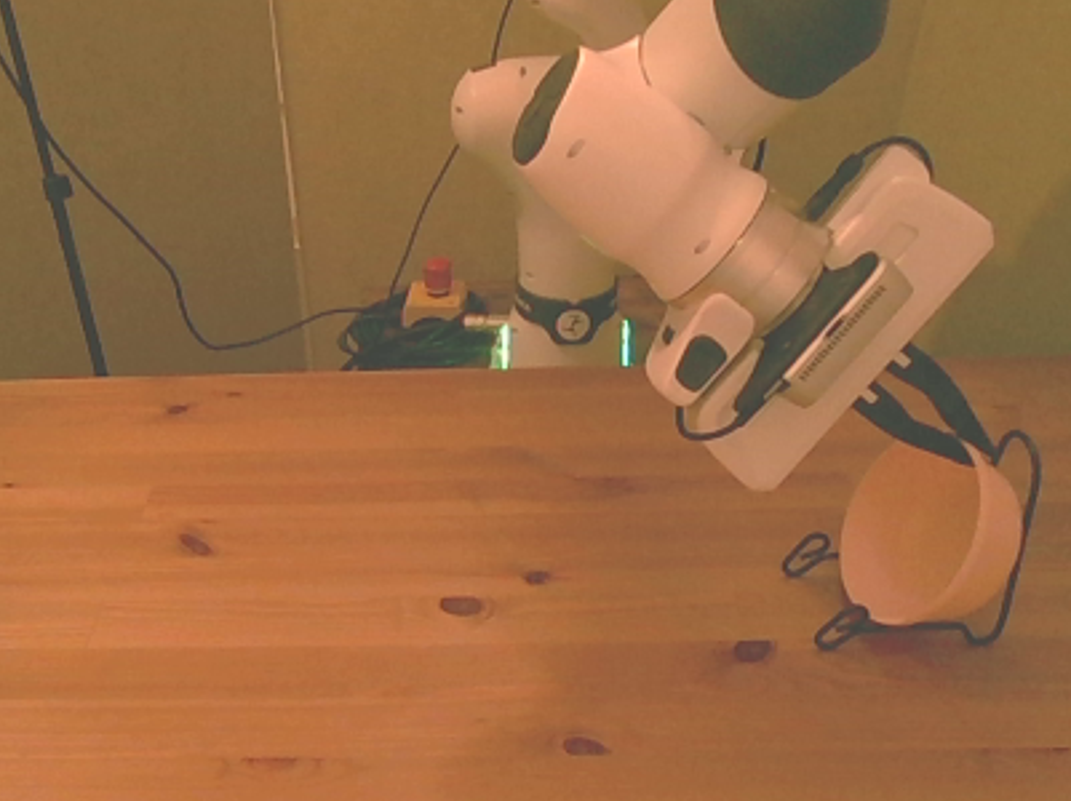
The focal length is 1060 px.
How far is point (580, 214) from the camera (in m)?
0.58
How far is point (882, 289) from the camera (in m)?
0.60
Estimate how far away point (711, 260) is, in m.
0.57
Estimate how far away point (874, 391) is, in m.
0.62
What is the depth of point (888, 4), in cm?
54.7
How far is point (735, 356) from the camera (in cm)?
59.7
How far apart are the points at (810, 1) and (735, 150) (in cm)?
10.5
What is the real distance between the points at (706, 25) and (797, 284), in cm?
14.6
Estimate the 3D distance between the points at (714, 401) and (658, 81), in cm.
18.6
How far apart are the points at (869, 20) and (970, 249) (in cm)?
14.2
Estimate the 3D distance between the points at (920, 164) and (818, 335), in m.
0.11
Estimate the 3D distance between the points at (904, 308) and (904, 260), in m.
0.03
